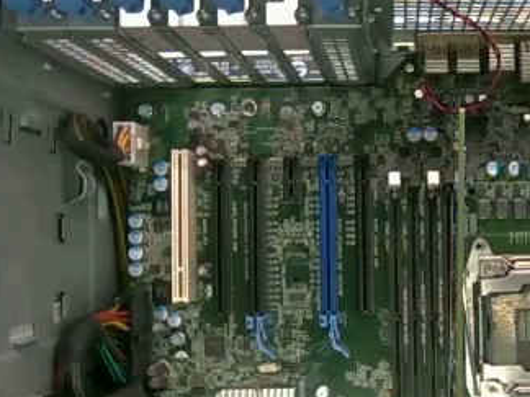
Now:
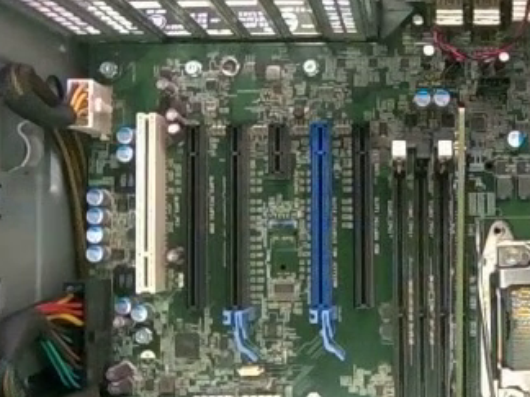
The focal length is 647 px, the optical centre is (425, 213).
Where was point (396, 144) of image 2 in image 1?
[392, 174]
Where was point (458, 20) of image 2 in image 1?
[444, 68]
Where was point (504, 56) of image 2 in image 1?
[483, 97]
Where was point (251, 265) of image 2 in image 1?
[269, 277]
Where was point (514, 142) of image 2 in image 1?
[492, 171]
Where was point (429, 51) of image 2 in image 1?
[419, 94]
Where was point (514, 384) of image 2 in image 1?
[494, 377]
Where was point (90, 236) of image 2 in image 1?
[132, 254]
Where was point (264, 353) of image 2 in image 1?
[280, 353]
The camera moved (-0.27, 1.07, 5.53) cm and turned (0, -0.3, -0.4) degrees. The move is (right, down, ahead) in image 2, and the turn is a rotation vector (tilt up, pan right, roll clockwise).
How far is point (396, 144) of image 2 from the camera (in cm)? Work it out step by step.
In image 1: (392, 174)
Lens distortion: small
Without the rotation = (392, 174) rotated by (0, 0.3, 0.4) degrees = (396, 174)
Shift in y = 174 - 144 = 30 px
Pixels from centre = 174 - 213 = -39 px
Depth = (focal length * move down - pixels from centre * move ahead) / shift = (647 * 1.07 - (-39) * 5.53) / 30 = (692.29 - (-215.67)) / 30 = 907.96 / 30 = 30.3 cm
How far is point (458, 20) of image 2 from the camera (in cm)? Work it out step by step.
In image 1: (444, 68)
Lens distortion: small
Without the rotation = (444, 68) rotated by (0, 0.3, 0.4) degrees = (448, 68)
Shift in y = 68 - 20 = 48 px
Pixels from centre = 68 - 213 = -145 px
Depth = (focal length * move down - pixels from centre * move ahead) / shift = (647 * 1.07 - (-145) * 5.53) / 48 = (692.29 - (-801.85)) / 48 = 1494.14 / 48 = 31.1 cm
